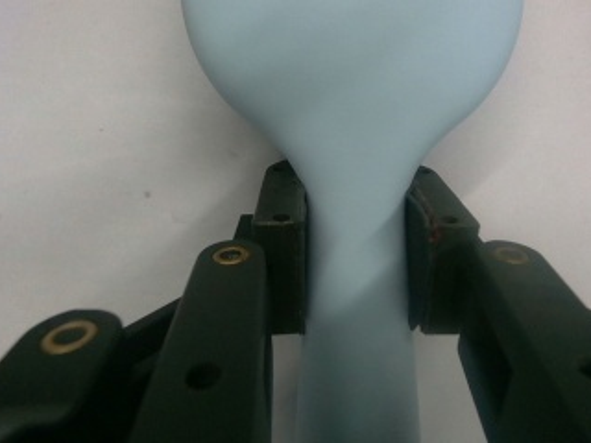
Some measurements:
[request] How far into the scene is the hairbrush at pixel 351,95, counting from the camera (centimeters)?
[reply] Maybe 7.5 cm.
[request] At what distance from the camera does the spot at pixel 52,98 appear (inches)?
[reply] Looks like 4.7 in.
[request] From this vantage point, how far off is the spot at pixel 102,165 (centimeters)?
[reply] 11.5 cm from the camera.
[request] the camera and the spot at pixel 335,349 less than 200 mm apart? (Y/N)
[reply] Y
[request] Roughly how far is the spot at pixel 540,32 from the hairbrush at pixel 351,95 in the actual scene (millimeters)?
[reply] roughly 81 mm
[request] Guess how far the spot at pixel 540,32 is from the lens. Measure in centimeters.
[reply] It's roughly 11.4 cm from the lens.
